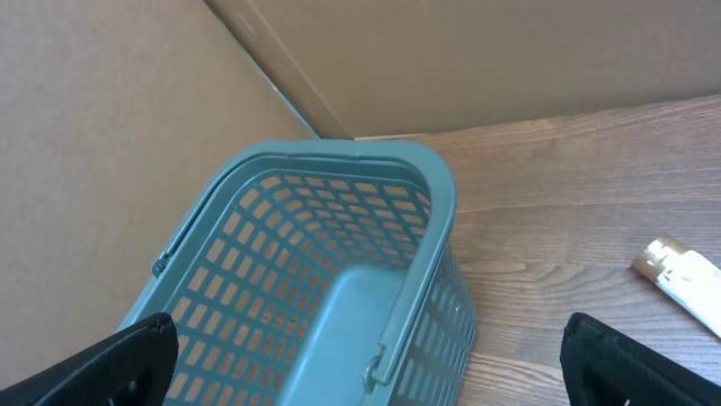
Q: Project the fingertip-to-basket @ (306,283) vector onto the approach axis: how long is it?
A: ~35.2 centimeters.
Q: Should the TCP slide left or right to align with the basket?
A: Left.
